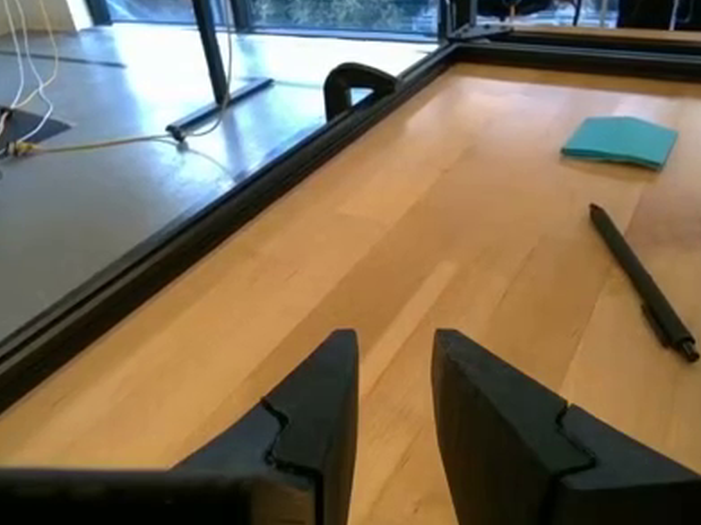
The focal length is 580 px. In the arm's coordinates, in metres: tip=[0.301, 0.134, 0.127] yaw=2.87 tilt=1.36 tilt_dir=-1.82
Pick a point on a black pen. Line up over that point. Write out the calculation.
Black pen: at (642, 280)
Where the gripper would land: below the picture
Offset right in the picture: about 0.149 m
Offset up in the picture: about 0.186 m
Picture right, in the arm's axes = (cos(yaw), sin(yaw)) = (cos(2.87), sin(2.87)) = (-0.963, 0.268)
Picture up, in the arm's axes = (-sin(yaw), cos(yaw)) = (-0.268, -0.963)
Move = offset right * picture right + offset up * picture up = 0.149 * (-0.963, 0.268) + 0.186 * (-0.268, -0.963) = (-0.193, -0.139) m
New position = tip + move = (0.301, 0.134) + (-0.193, -0.139) = (0.108, -0.005) m
Length of the move = sqrt((-0.193)^2 + (-0.139)^2) = 0.238 m
Lined up before the move (within 0.02 m)? 0.238 >= 0.02, so no
